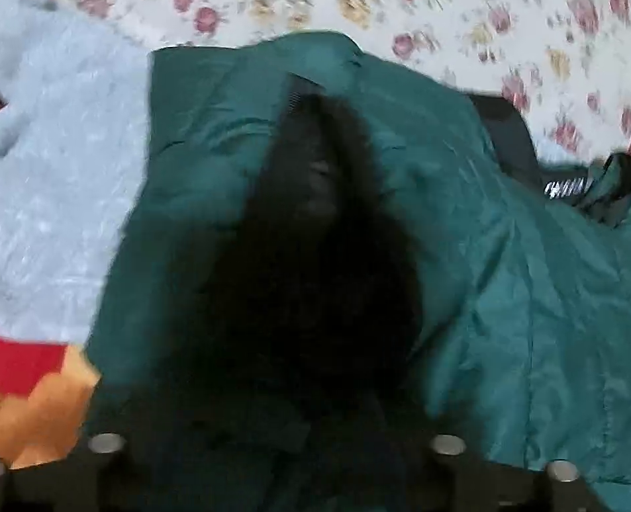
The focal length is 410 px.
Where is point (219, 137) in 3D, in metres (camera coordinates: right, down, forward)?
(-0.035, -0.044, 0.144)

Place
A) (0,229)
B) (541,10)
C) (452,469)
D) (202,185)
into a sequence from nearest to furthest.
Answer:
(452,469) → (202,185) → (0,229) → (541,10)

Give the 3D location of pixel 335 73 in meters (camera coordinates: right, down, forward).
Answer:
(0.012, -0.099, 0.205)

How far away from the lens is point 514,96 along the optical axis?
275mm

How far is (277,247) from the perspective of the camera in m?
0.129

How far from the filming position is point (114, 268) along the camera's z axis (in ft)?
0.420

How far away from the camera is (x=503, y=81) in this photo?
10.69 inches

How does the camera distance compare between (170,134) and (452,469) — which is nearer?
(452,469)

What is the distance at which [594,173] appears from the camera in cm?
24.6

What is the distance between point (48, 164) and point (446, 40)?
0.285 meters

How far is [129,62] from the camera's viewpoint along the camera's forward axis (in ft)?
0.698

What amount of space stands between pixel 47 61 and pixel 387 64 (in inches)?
8.57

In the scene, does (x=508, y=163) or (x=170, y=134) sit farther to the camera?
(x=508, y=163)

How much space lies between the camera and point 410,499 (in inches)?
2.64

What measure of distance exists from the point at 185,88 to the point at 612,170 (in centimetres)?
29.9

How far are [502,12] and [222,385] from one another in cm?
31.7

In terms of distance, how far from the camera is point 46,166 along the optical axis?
0.667 ft
